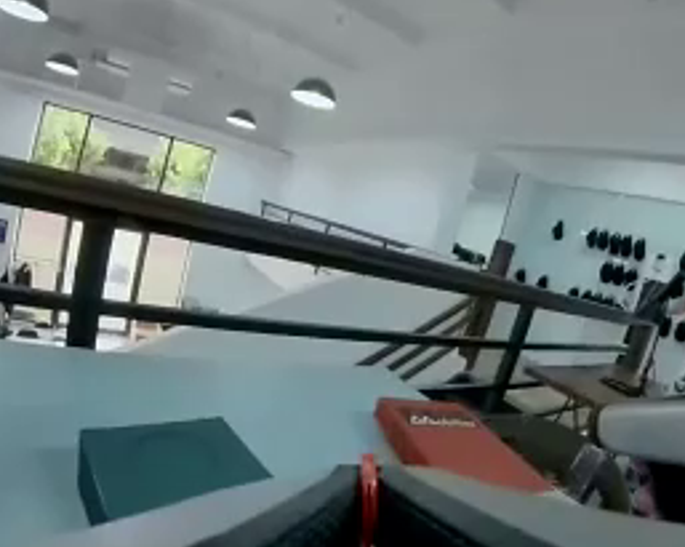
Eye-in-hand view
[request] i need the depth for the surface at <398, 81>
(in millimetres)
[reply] Depth: 5173 millimetres.
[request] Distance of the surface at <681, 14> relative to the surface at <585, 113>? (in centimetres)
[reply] 119.5 centimetres
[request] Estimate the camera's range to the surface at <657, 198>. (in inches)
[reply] About 158.7 inches.
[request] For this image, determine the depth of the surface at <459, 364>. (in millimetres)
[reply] Its depth is about 3617 millimetres.
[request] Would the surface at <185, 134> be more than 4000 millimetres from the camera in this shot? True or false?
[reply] true
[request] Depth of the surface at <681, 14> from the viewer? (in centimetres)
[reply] I'd say 232.1 centimetres.
